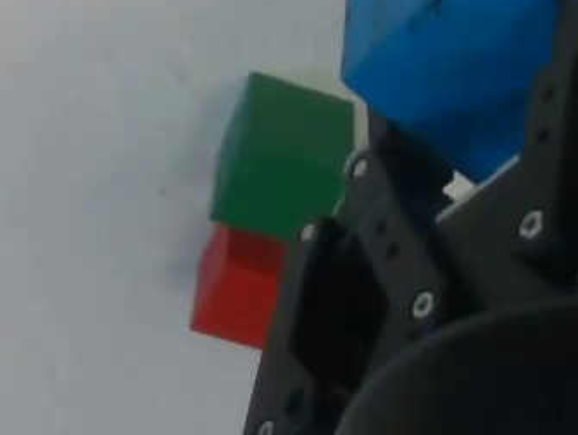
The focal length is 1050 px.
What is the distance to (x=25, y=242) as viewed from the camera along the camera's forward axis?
540 mm

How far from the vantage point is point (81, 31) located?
45.5cm

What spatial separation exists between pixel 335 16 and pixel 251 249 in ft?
0.380

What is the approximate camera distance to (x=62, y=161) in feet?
1.651

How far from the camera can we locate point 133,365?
59.9cm

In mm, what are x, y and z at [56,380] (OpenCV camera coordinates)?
(-130, 91, 610)

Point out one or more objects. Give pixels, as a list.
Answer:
- blue cube (449, 23)

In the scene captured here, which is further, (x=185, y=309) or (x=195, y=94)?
(x=185, y=309)

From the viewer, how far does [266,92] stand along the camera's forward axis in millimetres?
457

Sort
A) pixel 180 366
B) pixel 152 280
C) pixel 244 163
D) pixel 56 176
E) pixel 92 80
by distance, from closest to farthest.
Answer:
pixel 244 163
pixel 92 80
pixel 56 176
pixel 152 280
pixel 180 366

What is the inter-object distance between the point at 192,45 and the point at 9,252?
161mm

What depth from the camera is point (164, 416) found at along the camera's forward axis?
0.629 metres

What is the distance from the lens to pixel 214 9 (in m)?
0.445

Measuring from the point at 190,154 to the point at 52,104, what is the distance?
0.066m

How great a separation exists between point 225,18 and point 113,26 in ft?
0.158

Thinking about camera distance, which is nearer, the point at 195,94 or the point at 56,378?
the point at 195,94

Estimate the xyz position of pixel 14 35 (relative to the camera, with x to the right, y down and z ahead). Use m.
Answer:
(-0.117, -0.078, 0.458)

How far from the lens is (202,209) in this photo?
0.521 meters
